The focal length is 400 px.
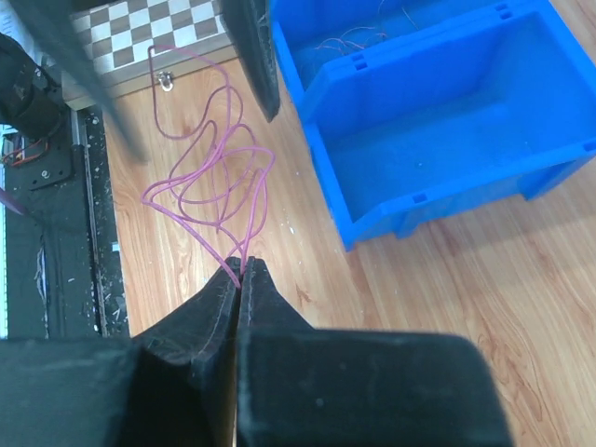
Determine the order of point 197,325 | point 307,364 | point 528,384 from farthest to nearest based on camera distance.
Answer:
point 528,384 > point 197,325 > point 307,364

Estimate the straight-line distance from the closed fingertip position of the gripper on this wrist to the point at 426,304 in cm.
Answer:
31.5

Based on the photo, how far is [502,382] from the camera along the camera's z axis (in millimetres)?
390

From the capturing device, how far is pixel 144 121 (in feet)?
1.728

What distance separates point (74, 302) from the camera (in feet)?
1.495

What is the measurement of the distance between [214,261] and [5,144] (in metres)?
0.375

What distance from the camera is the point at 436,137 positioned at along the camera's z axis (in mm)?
469

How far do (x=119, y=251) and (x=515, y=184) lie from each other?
1.437 feet

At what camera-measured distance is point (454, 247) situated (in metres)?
0.432

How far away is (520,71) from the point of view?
0.426m

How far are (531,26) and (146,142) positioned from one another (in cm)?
44.2

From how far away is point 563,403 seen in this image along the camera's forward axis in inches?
14.97

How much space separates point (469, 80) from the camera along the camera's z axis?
45.3 centimetres

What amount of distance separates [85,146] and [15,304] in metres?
0.226

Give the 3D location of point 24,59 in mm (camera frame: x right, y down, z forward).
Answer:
(-326, -196, 440)

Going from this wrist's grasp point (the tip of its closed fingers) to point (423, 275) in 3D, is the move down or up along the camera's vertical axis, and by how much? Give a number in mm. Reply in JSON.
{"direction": "down", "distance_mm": 36}

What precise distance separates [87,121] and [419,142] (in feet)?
1.466

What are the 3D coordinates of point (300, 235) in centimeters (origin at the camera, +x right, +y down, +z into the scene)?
(0.1, 1.3, 45.4)

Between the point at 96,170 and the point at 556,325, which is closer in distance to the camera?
the point at 556,325

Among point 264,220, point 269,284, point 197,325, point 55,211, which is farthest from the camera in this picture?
point 55,211

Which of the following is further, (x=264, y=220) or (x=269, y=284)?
(x=264, y=220)

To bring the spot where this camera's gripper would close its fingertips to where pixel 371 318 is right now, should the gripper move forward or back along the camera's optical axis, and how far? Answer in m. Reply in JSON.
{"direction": "forward", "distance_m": 0.271}

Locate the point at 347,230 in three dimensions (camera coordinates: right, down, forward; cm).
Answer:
(4.5, 0.7, 38.1)

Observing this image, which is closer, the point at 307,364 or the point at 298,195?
the point at 307,364

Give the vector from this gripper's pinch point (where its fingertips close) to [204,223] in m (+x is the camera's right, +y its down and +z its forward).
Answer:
(-0.090, -0.017, 0.319)

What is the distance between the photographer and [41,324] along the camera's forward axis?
448 mm

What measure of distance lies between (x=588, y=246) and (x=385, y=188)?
0.199m
